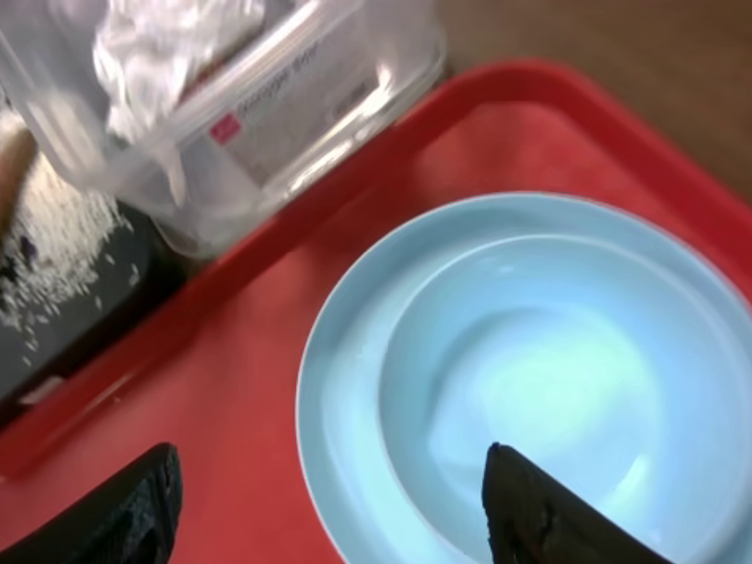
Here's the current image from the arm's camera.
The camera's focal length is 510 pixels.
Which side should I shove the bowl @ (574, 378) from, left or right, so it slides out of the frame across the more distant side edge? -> right
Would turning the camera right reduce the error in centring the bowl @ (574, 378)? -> yes
